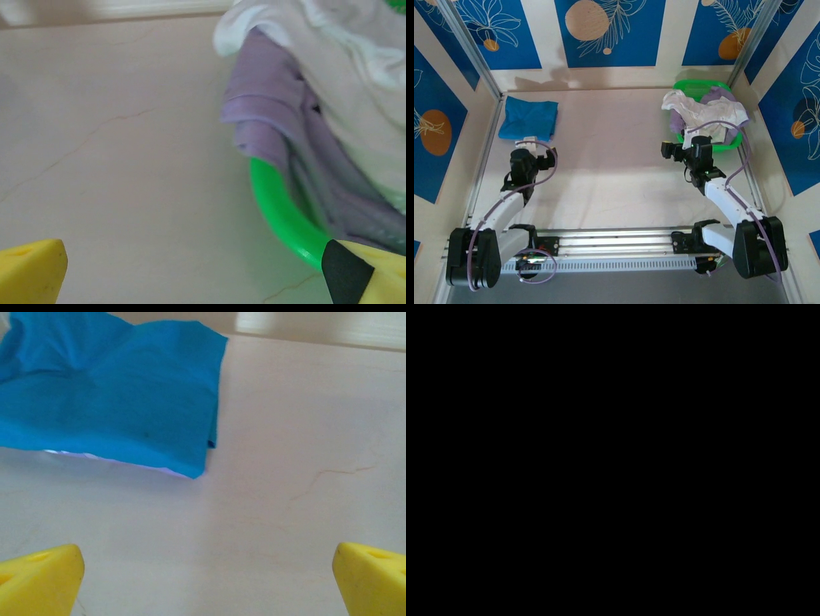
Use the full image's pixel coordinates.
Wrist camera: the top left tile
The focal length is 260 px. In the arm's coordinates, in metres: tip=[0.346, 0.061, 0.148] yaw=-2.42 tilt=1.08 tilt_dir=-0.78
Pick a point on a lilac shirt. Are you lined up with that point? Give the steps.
Lilac shirt: pixel (266, 113)
Going straight down, the gripper lands at: (215, 301)
Offset right in the image ~ 0.043 m
Offset up in the image ~ 0.096 m
Image right, in the arm's axes = (cos(yaw), sin(yaw)) = (cos(-2.42), sin(-2.42)) = (-0.751, -0.661)
Image up, in the arm's axes = (-sin(yaw), cos(yaw)) = (0.661, -0.751)
Move = offset right * image right + offset up * image up = 0.043 * (-0.751, -0.661) + 0.096 * (0.661, -0.751) = (0.031, -0.101) m
Goal = tip + move = (0.346, 0.061) + (0.031, -0.101) = (0.377, -0.040) m
Length of the move = sqrt(0.031**2 + (-0.101)**2) = 0.106 m
Lined up (within 0.02 m)? 0.106 >= 0.02, so no
